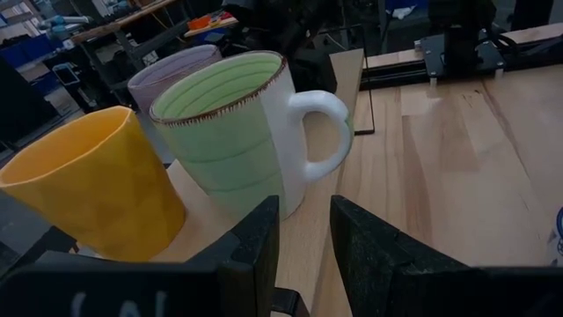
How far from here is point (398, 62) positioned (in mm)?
640

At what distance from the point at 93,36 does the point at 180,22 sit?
103.2 cm

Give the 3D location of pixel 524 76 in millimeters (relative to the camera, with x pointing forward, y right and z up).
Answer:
(495, 424, 149)

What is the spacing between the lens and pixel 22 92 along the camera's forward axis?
341.6 centimetres

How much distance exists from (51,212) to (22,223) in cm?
284.1

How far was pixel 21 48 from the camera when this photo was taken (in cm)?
347.1

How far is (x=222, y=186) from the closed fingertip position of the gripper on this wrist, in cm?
7.8

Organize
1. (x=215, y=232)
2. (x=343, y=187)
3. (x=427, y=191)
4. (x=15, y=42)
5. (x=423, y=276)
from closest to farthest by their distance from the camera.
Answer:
(x=423, y=276) < (x=215, y=232) < (x=427, y=191) < (x=343, y=187) < (x=15, y=42)

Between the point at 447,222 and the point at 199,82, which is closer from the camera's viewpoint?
the point at 199,82

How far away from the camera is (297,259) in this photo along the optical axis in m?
0.179

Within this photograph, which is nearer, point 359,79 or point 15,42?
point 359,79

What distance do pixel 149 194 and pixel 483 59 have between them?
2.021 feet

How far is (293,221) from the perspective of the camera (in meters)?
0.204

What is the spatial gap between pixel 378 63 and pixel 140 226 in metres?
0.655

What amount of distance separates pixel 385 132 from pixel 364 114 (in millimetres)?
75

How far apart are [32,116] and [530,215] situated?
185.08 inches

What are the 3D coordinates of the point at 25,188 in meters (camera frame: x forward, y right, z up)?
(0.154, -0.140, -0.015)

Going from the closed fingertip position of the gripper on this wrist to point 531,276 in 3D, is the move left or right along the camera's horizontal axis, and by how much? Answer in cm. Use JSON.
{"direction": "right", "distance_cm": 2.0}

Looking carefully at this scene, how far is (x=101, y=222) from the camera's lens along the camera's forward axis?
0.179 m

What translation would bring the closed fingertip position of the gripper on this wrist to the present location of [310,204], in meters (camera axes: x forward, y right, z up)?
(0.101, 0.010, -0.013)

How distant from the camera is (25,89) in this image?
342.3 centimetres

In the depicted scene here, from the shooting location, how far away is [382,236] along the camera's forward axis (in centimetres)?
7.2

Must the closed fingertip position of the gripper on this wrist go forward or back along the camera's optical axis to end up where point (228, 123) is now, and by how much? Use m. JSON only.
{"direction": "forward", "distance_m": 0.033}

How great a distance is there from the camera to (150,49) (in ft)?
11.255

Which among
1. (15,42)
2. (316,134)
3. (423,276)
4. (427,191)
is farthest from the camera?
(15,42)

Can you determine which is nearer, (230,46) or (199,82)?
(199,82)

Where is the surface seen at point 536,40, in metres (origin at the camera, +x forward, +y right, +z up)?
(0.556, 0.498, 0.238)
